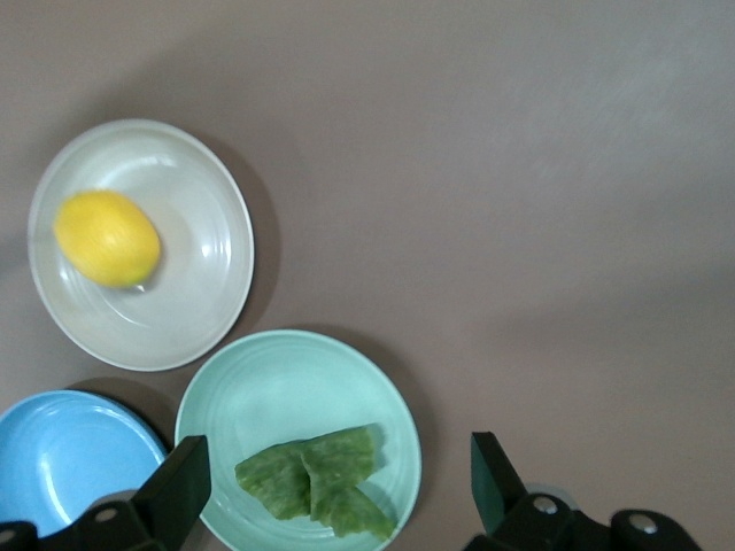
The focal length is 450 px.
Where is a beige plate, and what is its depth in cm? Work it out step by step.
Position in the image: (196, 286)
Edge pixels: (141, 119), (141, 371)
Span in the image = 371 − 119 = 252 px
Physical span ≈ 19.8 cm
Depth = focal length × physical span / span in the image = 450 × 19.8 / 252 = 35.4 cm
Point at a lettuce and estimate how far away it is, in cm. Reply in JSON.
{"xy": [316, 481], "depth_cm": 33.7}
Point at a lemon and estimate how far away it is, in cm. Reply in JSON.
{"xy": [107, 238], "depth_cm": 31.7}
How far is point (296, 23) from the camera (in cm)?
33.6
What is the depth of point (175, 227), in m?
0.357
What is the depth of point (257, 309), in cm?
35.9
